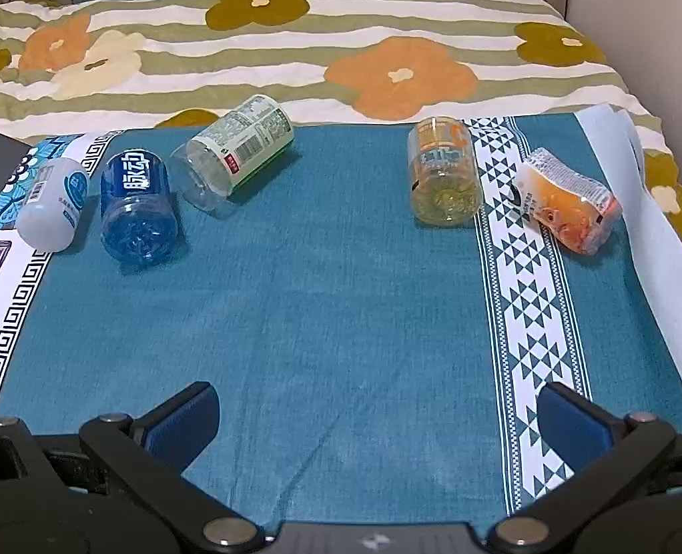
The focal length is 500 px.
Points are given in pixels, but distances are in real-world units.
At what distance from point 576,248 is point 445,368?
152 millimetres

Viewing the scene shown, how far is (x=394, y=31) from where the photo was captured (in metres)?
0.982

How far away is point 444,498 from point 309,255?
21.6 cm

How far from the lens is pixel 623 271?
1.220ft

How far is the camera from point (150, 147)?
20.13 inches

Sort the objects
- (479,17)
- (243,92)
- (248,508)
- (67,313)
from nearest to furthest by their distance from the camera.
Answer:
(248,508)
(67,313)
(243,92)
(479,17)

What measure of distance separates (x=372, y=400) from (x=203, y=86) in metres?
0.799

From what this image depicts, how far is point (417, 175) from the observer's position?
1.281 ft

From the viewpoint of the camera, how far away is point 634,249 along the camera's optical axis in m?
0.352

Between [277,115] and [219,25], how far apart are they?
2.571ft

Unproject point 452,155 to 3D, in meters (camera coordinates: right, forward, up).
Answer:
(0.088, 0.383, 0.098)

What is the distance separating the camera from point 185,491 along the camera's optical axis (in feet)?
0.221

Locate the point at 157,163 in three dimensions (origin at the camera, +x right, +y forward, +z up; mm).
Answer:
(-165, 415, 101)

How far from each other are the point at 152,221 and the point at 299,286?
13.0 cm

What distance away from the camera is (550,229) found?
0.383 metres

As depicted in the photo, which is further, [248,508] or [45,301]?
[45,301]

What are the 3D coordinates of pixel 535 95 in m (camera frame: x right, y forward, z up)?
(0.347, 0.806, 0.330)

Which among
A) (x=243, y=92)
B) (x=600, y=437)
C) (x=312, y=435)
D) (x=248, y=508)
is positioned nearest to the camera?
(x=600, y=437)

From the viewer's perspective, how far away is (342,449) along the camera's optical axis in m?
0.308

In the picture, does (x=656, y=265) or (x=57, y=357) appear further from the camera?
(x=57, y=357)

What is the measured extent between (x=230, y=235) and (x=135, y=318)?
10.8 centimetres

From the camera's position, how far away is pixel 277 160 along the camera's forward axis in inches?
18.84

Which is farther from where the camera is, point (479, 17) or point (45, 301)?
point (479, 17)
